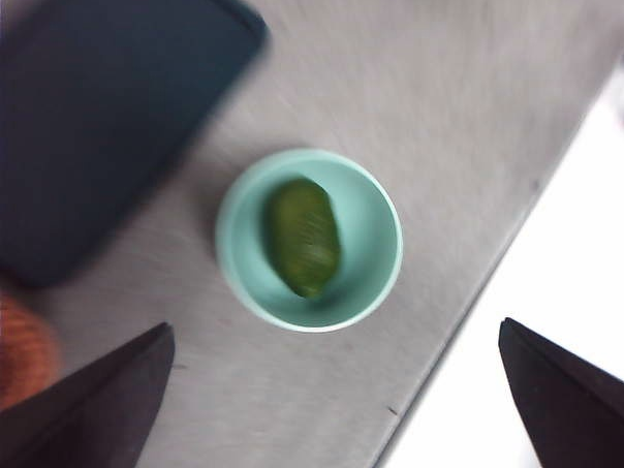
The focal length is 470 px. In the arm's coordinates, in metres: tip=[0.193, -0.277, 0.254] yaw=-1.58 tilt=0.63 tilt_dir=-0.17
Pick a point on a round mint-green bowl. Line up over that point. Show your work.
Round mint-green bowl: pixel (366, 215)
Where the gripper would land: (305, 342)
Error right in the picture ~ 0.042 m
Error up in the picture ~ 0.090 m
Picture right, in the arm's axes = (cos(yaw), sin(yaw)) = (cos(-1.58), sin(-1.58)) = (-0.009, -1.000)
Picture up, in the arm's axes = (-sin(yaw), cos(yaw)) = (1.000, -0.009)
Move = error right * picture right + error up * picture up = 0.042 * (-0.009, -1.000) + 0.090 * (1.000, -0.009) = (0.090, -0.043) m
Target = tip + move = (0.193, -0.277) + (0.090, -0.043) = (0.283, -0.320) m
Length of the move = sqrt(0.090**2 + (-0.043)**2) = 0.100 m
Already lined up (within 0.02 m)? 0.100 >= 0.02, so no
